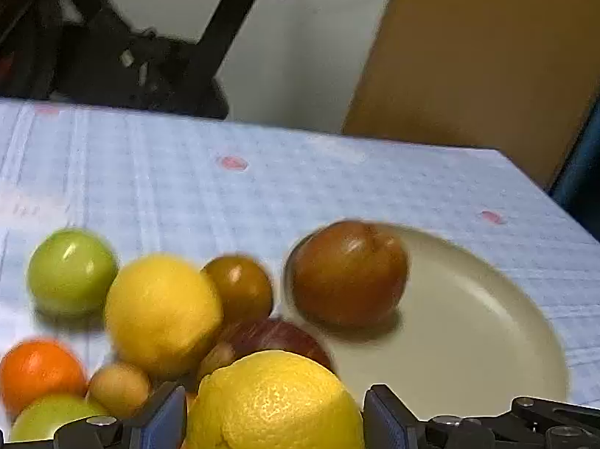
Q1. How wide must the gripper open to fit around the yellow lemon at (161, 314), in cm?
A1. Around 5.3 cm across.

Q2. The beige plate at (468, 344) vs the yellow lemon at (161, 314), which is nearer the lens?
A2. Closer: the yellow lemon

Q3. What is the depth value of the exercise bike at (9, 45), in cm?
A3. Somewhere near 104.9 cm.

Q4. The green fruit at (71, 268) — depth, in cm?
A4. The camera is 25.7 cm from the green fruit at (71, 268).

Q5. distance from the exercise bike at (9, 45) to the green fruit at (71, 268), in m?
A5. About 1.044 m, straight-line.

